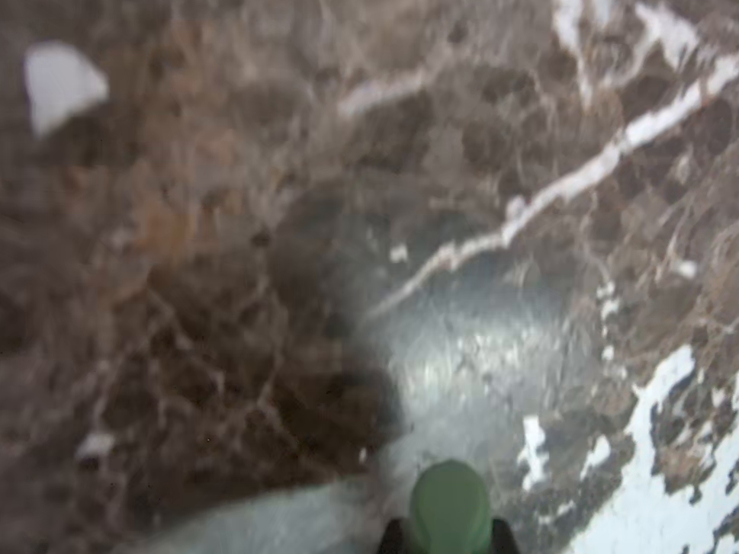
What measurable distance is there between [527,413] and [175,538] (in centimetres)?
7.7

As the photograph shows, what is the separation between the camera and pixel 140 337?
0.088 metres

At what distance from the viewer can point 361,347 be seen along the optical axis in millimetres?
101

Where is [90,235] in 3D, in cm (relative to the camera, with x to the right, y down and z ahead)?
(-4.0, -0.6, 8.1)

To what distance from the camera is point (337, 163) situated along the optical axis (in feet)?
0.291

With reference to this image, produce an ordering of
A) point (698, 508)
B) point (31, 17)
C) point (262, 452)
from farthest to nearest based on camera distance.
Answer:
point (698, 508)
point (262, 452)
point (31, 17)

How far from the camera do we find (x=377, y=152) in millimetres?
90

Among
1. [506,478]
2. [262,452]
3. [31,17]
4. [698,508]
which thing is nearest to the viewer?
[31,17]

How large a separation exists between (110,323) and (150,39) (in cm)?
4.0

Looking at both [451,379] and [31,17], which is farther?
[451,379]

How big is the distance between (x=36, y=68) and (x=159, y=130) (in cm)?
1.5

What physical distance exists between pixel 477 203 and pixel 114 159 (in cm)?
6.1

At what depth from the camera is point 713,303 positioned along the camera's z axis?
0.133m

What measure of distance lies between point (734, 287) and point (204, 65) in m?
0.144

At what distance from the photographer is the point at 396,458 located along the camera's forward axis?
112 millimetres

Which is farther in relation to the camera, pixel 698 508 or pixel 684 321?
pixel 698 508

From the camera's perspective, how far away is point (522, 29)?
3.60 inches

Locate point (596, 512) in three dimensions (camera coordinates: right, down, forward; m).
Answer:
(0.066, 0.064, 0.142)

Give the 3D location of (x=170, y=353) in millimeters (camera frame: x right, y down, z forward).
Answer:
(-31, 12, 90)

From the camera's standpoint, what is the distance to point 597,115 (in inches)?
4.03

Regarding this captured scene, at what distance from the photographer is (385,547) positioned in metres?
0.086

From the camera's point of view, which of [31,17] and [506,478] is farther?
[506,478]
